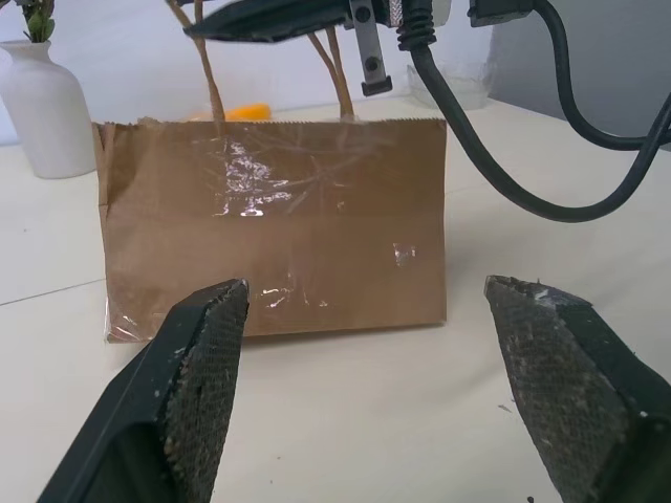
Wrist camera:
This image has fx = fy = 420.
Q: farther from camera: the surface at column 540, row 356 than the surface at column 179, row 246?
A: no
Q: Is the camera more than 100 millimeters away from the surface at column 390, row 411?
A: yes
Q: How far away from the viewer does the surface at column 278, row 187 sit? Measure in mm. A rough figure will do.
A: about 243 millimeters
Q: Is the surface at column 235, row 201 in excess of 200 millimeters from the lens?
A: yes
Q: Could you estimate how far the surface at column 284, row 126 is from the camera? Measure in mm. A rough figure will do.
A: about 241 millimeters
